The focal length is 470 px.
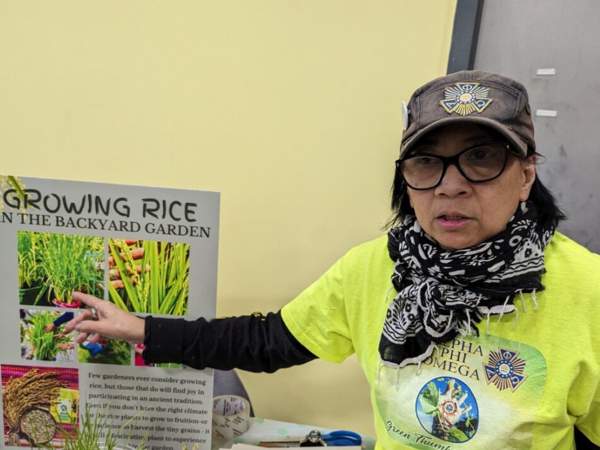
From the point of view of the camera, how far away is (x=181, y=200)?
89 cm

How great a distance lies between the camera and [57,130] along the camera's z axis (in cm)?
123

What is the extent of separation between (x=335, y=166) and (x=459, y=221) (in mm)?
488

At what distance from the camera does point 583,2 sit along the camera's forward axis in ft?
3.35

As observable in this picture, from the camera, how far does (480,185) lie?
741mm

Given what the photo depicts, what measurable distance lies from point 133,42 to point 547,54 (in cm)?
98

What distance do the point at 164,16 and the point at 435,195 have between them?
0.81 meters

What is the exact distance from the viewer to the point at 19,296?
37.5 inches

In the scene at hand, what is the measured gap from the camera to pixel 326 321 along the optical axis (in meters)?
0.99

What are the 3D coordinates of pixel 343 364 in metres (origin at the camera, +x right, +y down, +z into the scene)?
(0.12, 0.39, 1.30)

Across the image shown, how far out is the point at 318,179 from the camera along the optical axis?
1206 millimetres

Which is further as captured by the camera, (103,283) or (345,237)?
(345,237)

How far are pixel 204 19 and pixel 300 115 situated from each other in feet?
1.06

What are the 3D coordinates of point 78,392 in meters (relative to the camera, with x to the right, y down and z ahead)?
(-0.46, 0.35, 0.99)

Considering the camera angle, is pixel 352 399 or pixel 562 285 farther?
pixel 352 399

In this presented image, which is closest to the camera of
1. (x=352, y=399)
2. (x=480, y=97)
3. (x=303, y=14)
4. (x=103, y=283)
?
(x=480, y=97)

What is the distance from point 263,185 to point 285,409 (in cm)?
66

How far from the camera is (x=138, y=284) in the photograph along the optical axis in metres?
0.94

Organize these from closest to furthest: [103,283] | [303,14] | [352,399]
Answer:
1. [103,283]
2. [303,14]
3. [352,399]

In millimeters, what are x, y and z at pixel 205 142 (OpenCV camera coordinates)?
(-240, -210, 1202)

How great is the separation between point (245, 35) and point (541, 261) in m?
0.83

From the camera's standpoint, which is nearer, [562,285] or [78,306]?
[562,285]

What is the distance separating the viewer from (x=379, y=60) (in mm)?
1125
